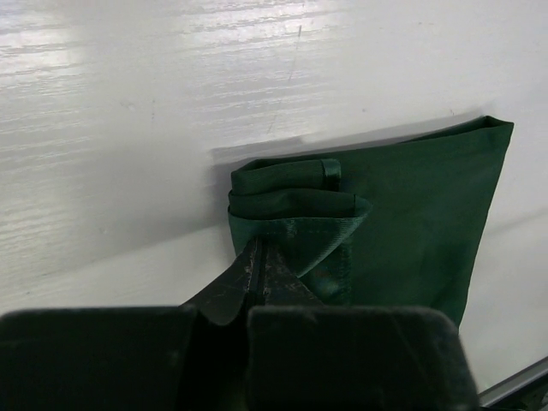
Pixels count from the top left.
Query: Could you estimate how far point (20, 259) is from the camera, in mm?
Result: 137
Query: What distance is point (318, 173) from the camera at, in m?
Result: 0.151
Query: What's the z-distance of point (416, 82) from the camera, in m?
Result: 0.175
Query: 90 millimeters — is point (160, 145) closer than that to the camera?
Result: No
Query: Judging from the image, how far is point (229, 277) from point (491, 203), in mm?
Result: 217
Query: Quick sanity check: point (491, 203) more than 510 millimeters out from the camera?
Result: No
